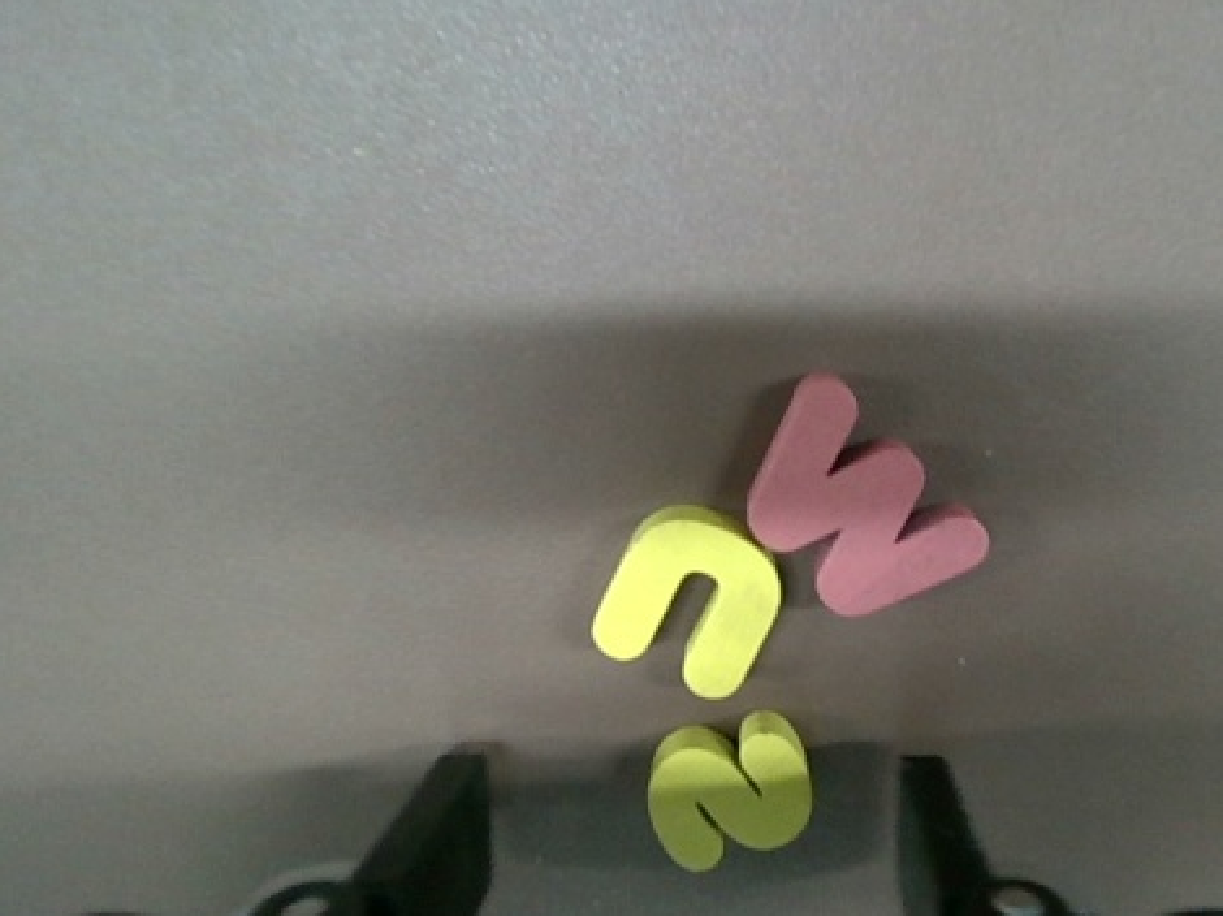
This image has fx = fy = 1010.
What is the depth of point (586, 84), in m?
0.14
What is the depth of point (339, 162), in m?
0.14
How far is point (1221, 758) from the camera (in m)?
0.16
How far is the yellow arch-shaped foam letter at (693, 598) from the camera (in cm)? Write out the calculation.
True size ≈ 2.4 cm
Endpoints: (619, 563), (767, 634)
Apparent size = √((767 - 619)² + (634 - 563)²) = 164 px
Depth = focal length · true size / apparent size = 1010 · 2.4 / 164 = 14.8 cm
